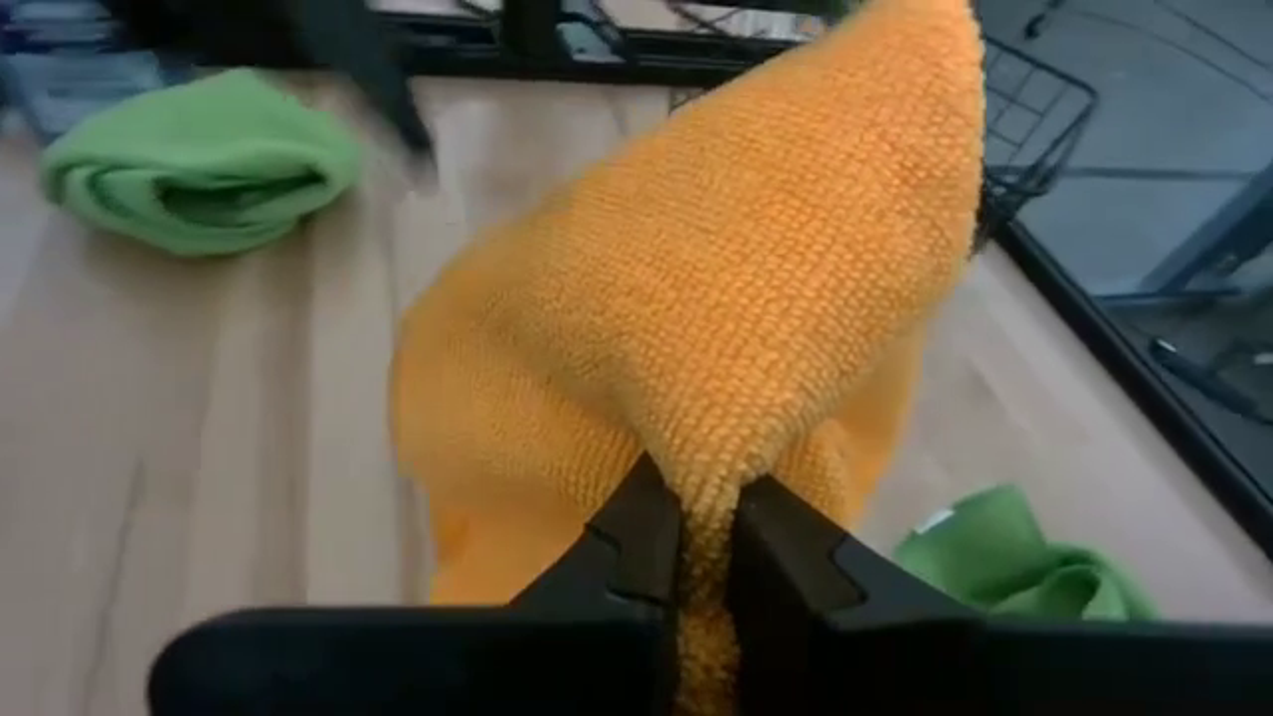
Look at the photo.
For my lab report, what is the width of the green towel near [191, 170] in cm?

9.9 centimeters.

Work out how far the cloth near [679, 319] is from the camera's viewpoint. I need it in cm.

9.8 centimeters.

